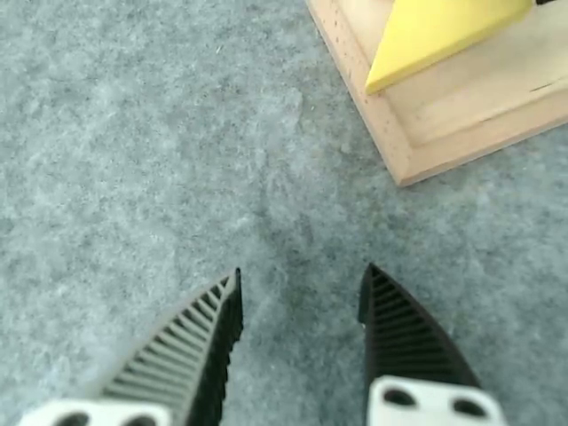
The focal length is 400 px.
In this image, the depth of the spot at x=249, y=305 is roughly 15.2 cm.
The spot at x=367, y=157 sits 15.8 cm from the camera.
As far as I can tell, the spot at x=224, y=159 is 16.7 cm from the camera.
As far as I can tell, the spot at x=255, y=55 is 17.7 cm from the camera.
In this photo, of the spot at x=373, y=52 and the spot at x=428, y=310, the one closer to the camera is the spot at x=428, y=310.
